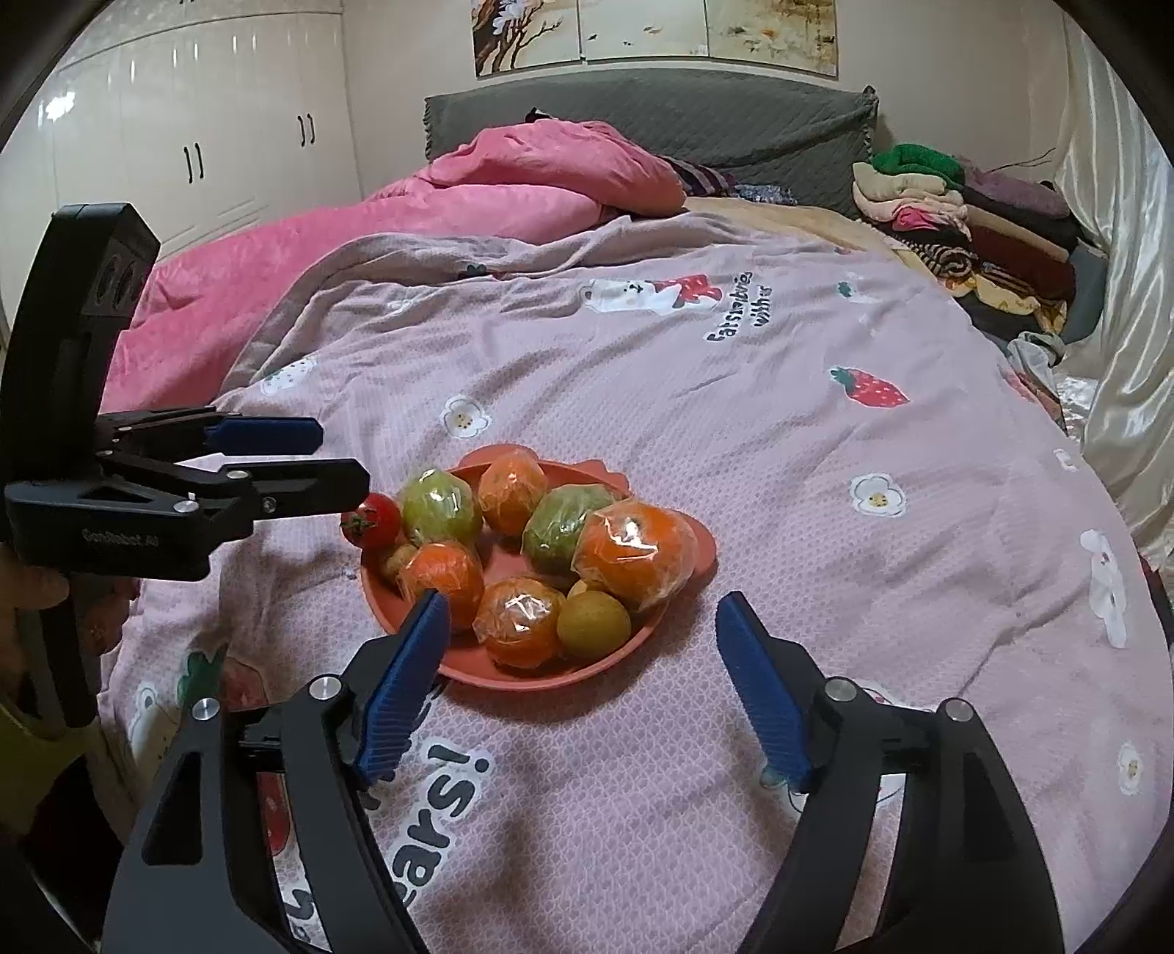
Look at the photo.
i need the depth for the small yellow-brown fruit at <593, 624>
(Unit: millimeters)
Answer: 155 mm.
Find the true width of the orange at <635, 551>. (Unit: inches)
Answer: 1.7 in.
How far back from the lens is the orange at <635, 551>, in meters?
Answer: 0.156 m.
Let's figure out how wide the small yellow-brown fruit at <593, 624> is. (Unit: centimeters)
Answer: 2.7 cm.
